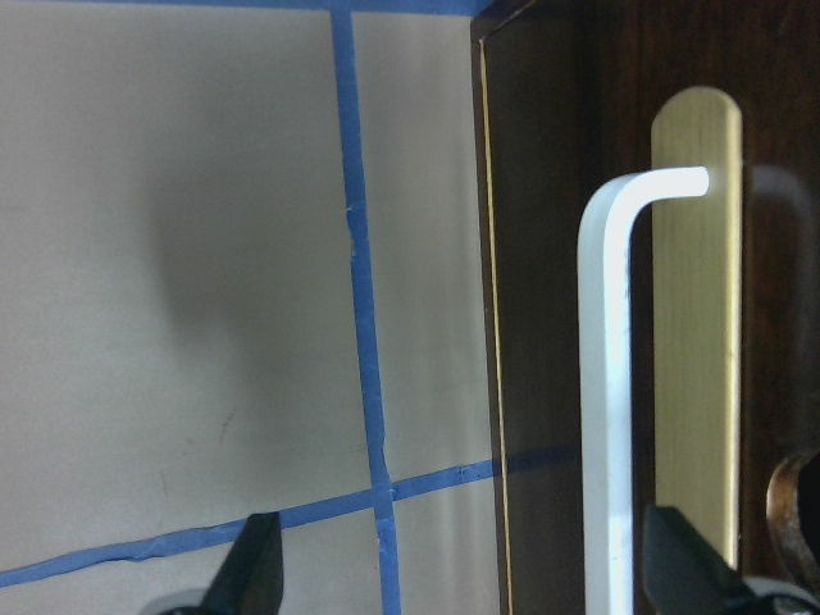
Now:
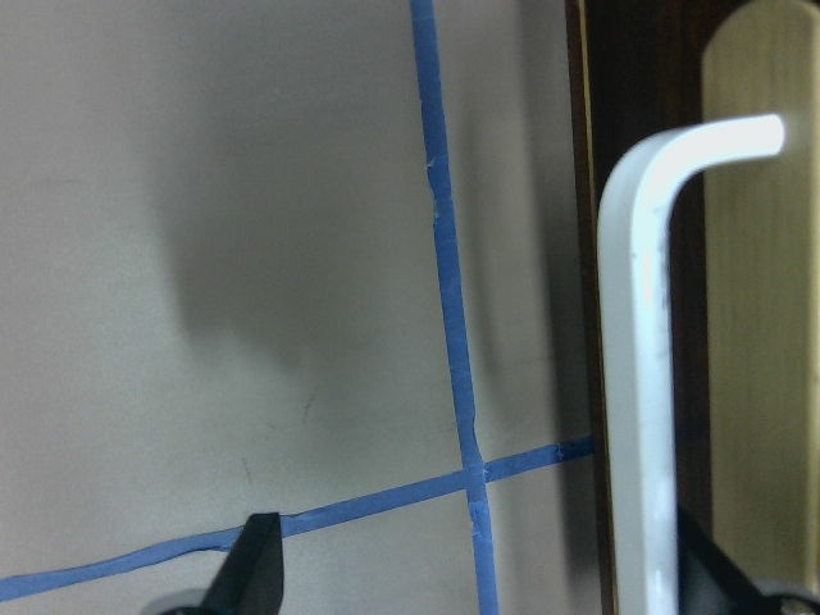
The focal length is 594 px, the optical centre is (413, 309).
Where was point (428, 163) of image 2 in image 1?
[347, 207]
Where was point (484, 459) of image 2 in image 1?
[392, 479]
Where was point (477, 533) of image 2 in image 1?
[383, 550]
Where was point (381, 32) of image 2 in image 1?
[309, 93]
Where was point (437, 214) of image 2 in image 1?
[354, 253]
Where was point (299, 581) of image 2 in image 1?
hidden
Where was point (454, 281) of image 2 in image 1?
[368, 313]
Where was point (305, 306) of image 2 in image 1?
[228, 331]
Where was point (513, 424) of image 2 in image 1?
[419, 447]
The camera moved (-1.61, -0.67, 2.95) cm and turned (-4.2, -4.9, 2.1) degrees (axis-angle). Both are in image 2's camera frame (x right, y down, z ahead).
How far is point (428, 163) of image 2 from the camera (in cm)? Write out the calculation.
Match in image 1: (347, 207)
Lens distortion: small
Without the rotation = (347, 207) rotated by (4.2, 4.9, -2.1) degrees = (393, 164)
Shift in x = 393 - 428 = -35 px
Pixels from centre = 393 - 413 = -20 px
Depth = (focal length * move right - pixels from centre * move ahead) / shift = (594 * (-1.61) - (-20) * 2.95) / (-35) = (-956.34 - (-59)) / (-35) = -897.34 / (-35) = 25.6 cm
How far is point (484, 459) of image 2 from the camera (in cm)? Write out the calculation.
Match in image 1: (392, 479)
Lens distortion: small
Without the rotation = (392, 479) rotated by (4.2, 4.9, -2.1) degrees = (448, 433)
Shift in x = 448 - 484 = -36 px
Pixels from centre = 448 - 413 = 35 px
Depth = (focal length * move right - pixels from centre * move ahead) / shift = (594 * (-1.61) - 35 * 2.95) / (-36) = (-956.34 - 103.25) / (-36) = -1059.59 / (-36) = 29.4 cm
